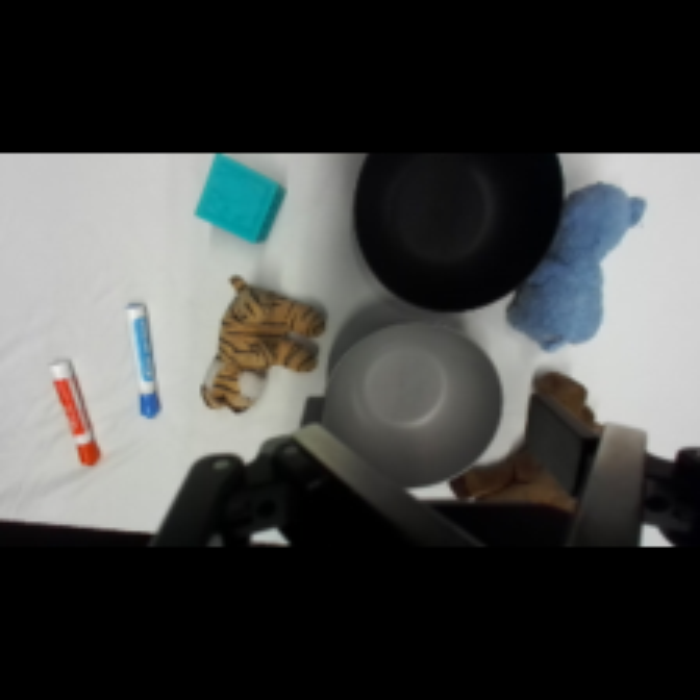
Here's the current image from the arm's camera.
Q: Depth comparison between the red marker at (73, 414) and the pale blue cloth at (582, 267): which is farther? Tell me briefly.
A: Looks like the red marker.
Q: Estimate how far from the lens the blue cube at (239, 198) is. Tell me briefly.
A: Somewhere near 32.1 cm.
Q: Does the black bowl at (457, 223) lie beyond 90 cm of the camera? Yes or no?
A: No.
Q: Let me know the depth of the tiger toy at (257, 345). Tell me briefly.
A: Roughly 34.1 cm from the viewpoint.
Q: I'm checking: the grey bowl at (410, 398) further than 78 cm from the camera? Yes or no?
A: No.
Q: What distance is the blue marker at (145, 360) from the camera at? Answer in a sentence.
A: It's roughly 40.0 cm from the lens.
